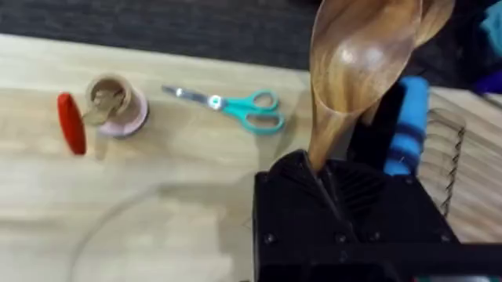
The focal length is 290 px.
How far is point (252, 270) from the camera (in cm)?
42.2
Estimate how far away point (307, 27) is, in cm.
169.6
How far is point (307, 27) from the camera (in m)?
1.698
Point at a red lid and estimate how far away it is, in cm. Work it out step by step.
Position in the image: (70, 117)
Endpoints: (63, 92), (79, 154)
Size in pixels = √((79 − 63)² + (154 − 92)²) = 64 px
Real size ≈ 7.4 cm
Depth = focal length × real size ÷ size in pixels = 290 × 7.4 ÷ 64 = 33.5 cm
